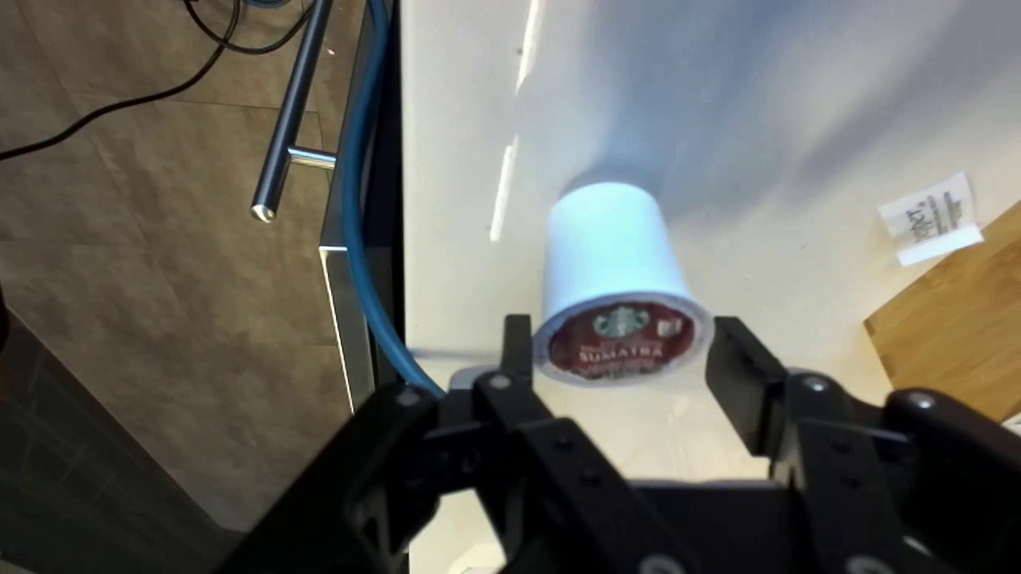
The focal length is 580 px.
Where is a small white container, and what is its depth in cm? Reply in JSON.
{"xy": [625, 328], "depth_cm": 15.5}
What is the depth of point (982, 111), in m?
0.168
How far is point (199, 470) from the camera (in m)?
2.780
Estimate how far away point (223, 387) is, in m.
2.111
